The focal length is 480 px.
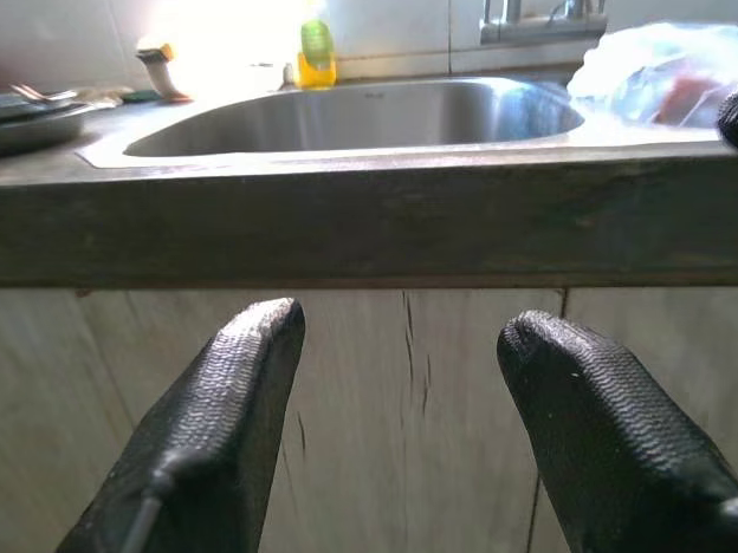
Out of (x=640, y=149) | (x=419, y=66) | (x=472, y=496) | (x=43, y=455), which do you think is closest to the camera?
(x=640, y=149)

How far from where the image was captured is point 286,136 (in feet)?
2.447

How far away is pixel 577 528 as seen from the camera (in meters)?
0.073

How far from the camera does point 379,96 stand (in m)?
0.740

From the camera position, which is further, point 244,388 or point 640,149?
point 640,149

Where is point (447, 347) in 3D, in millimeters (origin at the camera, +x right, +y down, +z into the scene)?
(59, 54, 363)

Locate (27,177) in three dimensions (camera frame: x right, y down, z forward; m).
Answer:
(-0.246, -0.071, 0.347)

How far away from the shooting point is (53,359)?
1.416 feet

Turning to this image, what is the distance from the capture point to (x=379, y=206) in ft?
0.979

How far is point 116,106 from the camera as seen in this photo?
2.439 ft

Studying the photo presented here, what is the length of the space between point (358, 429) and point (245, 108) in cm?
49.7

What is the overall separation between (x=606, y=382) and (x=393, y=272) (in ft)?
0.828

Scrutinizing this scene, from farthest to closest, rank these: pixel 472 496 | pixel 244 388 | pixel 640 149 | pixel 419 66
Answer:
1. pixel 419 66
2. pixel 472 496
3. pixel 640 149
4. pixel 244 388

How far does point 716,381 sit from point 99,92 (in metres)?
0.937

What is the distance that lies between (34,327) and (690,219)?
500mm

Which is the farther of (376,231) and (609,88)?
(609,88)

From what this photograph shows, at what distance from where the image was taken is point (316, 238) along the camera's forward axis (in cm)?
31.6

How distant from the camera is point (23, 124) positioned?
1.378 feet

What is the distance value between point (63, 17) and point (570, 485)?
3.389ft

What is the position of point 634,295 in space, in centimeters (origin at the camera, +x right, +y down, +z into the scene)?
(17.6, 1.3, 31.7)

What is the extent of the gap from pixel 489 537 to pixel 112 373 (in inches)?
15.35

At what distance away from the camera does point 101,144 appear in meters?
0.452

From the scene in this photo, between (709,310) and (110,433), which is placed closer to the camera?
(709,310)
